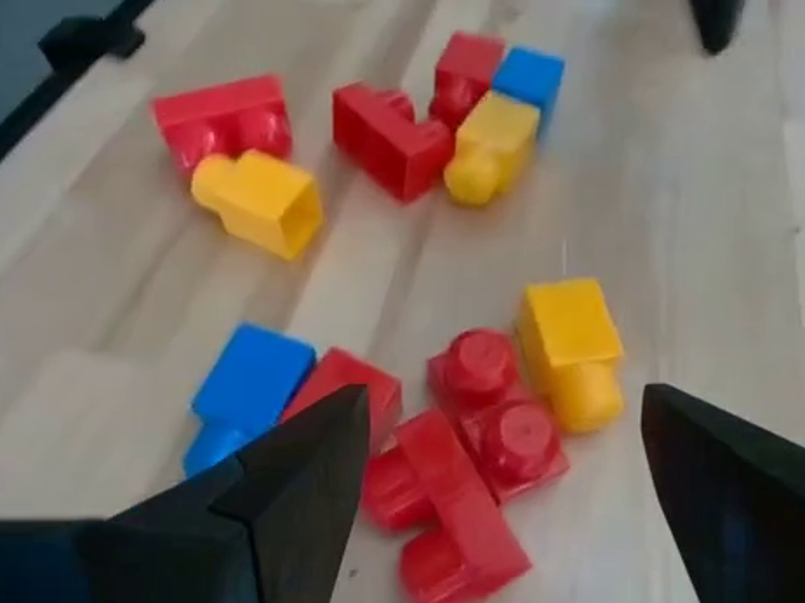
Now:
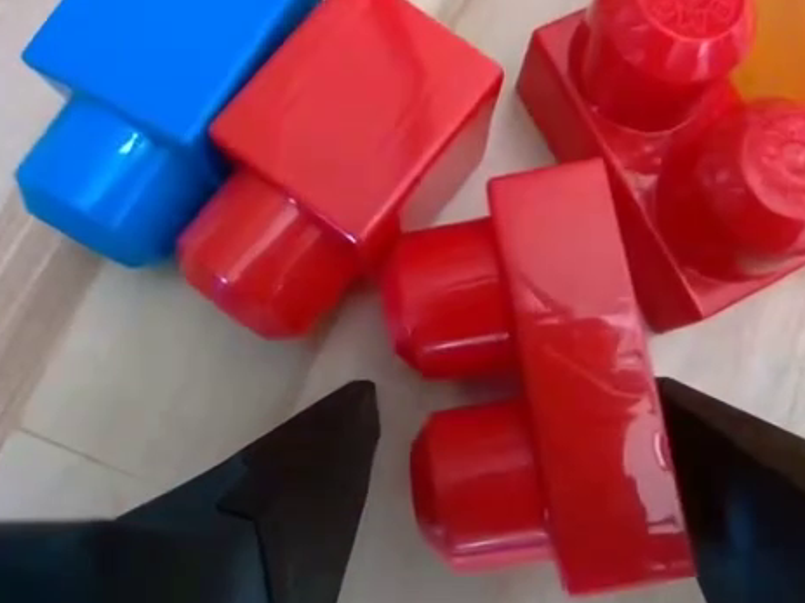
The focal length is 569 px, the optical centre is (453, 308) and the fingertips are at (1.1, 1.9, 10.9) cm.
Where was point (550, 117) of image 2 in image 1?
[439, 390]
